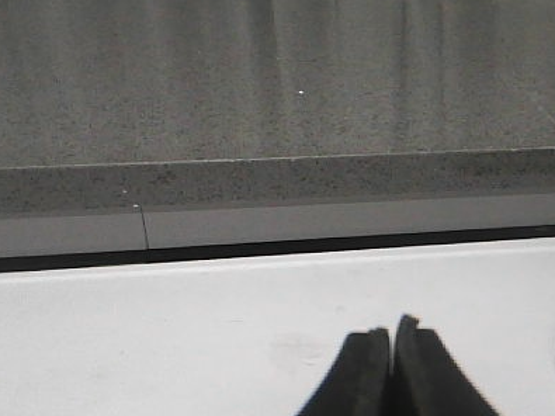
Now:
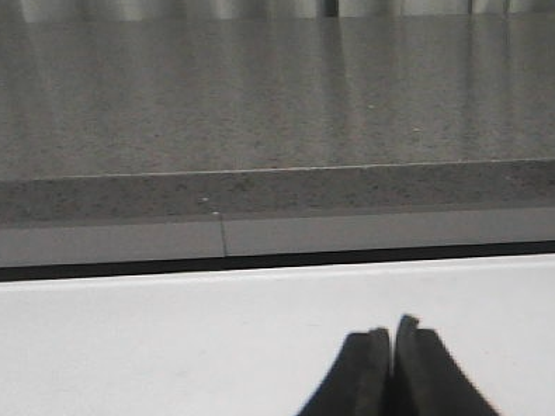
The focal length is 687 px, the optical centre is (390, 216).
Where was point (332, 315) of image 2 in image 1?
[257, 309]
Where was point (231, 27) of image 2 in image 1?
[156, 2]
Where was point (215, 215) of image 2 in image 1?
[135, 208]
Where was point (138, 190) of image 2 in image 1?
[52, 182]
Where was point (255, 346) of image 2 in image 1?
[177, 342]
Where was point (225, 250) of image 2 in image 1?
[143, 243]
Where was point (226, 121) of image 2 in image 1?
[148, 107]
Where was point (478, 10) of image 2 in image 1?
out of view
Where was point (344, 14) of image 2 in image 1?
out of view
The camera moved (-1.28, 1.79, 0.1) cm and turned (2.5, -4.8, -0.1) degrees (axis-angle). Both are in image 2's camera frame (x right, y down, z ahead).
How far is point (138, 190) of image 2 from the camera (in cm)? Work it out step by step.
In image 1: (52, 182)
Lens distortion: small
Without the rotation = (52, 182) rotated by (-2.5, 4.8, 0.1) degrees = (121, 212)
Disparity in y = 212 − 190 = 22 px
Pixels from centre = 212 − 216 = -4 px
Depth = (focal length × move down − pixels from centre × move ahead) ÷ disparity = (687 × 1.79 − (-4) × 0.1) ÷ 22 = (1229.73 − (-0.4)) ÷ 22 = 1230.13 ÷ 22 = 55.9 cm
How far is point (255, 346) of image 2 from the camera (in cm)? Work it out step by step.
In image 1: (177, 342)
Lens distortion: small
Without the rotation = (177, 342) rotated by (-2.5, 4.8, 0.1) degrees = (237, 370)
Disparity in y = 370 − 346 = 24 px
Pixels from centre = 370 − 216 = 154 px
Depth = (focal length × move down − pixels from centre × move ahead) ÷ disparity = (687 × 1.79 − 154 × 0.1) ÷ 24 = (1229.73 − 15.4) ÷ 24 = 1214.33 ÷ 24 = 50.6 cm
